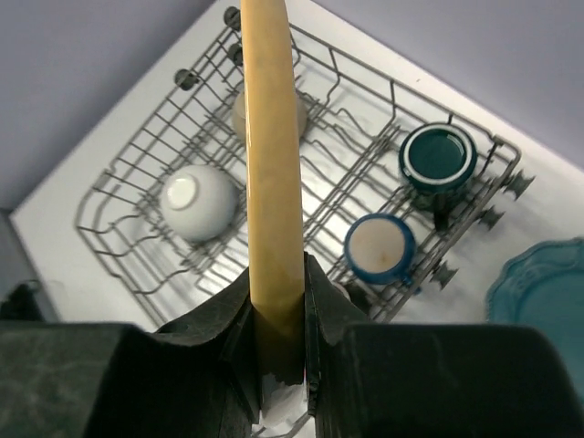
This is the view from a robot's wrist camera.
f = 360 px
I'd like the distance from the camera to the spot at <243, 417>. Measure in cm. Around 8 cm
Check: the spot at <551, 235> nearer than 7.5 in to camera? No
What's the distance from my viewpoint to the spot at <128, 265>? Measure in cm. Around 60 cm
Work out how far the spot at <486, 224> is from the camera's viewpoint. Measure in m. Around 0.44 m
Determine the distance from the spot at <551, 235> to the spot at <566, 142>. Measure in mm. Around 111 mm
